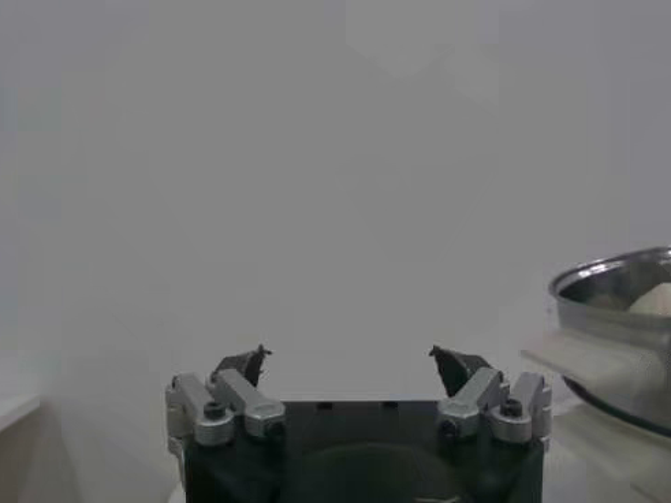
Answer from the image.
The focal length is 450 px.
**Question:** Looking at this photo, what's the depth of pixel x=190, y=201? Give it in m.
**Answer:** About 0.587 metres

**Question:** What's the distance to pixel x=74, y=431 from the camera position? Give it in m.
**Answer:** About 0.615 metres

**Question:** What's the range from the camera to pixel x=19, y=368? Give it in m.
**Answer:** About 0.598 metres

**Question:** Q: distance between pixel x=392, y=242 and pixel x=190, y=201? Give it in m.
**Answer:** About 0.275 metres

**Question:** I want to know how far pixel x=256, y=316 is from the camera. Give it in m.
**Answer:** About 0.612 metres

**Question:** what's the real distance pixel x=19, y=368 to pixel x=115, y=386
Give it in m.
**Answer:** About 0.130 metres

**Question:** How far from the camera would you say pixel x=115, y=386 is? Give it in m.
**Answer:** About 0.611 metres

